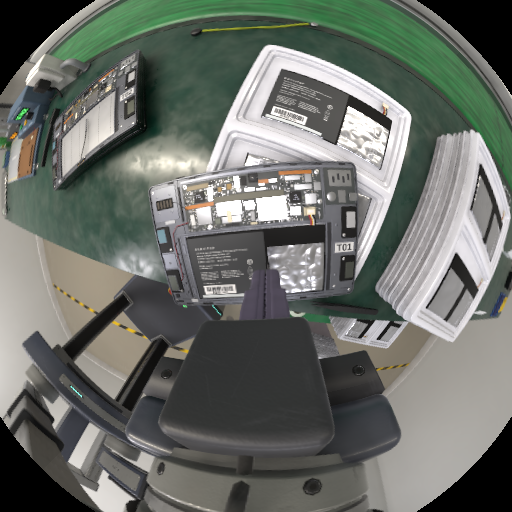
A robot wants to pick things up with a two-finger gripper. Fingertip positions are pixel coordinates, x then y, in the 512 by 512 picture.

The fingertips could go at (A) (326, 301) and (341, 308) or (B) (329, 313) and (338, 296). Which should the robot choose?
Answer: B

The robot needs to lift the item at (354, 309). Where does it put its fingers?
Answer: [[339, 318], [352, 295]]

